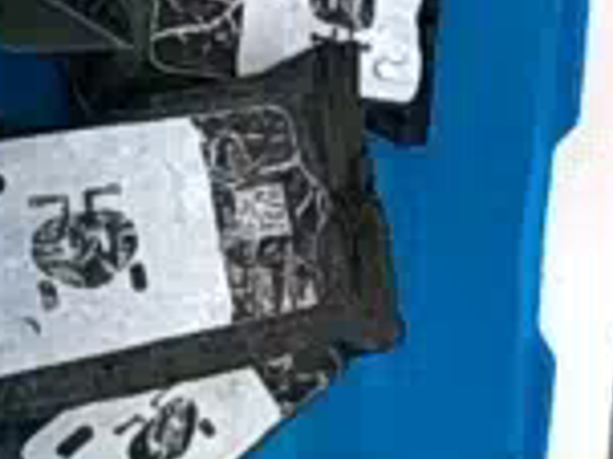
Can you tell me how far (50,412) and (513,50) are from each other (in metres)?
0.189

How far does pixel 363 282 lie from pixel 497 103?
92 millimetres

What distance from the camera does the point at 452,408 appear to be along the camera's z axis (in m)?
0.345

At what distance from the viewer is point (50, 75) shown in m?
0.269

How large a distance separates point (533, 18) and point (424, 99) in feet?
0.156

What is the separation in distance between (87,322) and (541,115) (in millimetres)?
168

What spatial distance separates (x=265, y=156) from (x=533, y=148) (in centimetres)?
10.9

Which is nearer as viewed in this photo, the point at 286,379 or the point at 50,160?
the point at 50,160

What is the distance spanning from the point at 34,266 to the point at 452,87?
16.5cm

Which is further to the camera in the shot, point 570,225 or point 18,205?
point 570,225

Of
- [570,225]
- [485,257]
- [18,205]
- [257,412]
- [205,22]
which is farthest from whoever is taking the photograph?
[570,225]

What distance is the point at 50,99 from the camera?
0.887ft

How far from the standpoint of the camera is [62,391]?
0.750 feet

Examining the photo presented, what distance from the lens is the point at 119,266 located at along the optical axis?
0.232 meters

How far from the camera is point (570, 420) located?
499mm

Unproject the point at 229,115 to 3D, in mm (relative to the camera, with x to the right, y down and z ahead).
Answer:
(-19, -30, 242)

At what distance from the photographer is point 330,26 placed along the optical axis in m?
0.267

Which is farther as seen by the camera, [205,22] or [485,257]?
[485,257]

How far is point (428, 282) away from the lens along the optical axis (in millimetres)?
341

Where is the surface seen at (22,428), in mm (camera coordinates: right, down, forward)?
(-71, 51, 234)

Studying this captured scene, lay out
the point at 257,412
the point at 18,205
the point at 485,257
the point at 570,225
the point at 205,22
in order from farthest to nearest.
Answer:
the point at 570,225 > the point at 485,257 > the point at 257,412 > the point at 205,22 > the point at 18,205

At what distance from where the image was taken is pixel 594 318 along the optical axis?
0.495 meters

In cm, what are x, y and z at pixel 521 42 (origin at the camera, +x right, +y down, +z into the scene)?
(7.5, -6.5, 30.1)
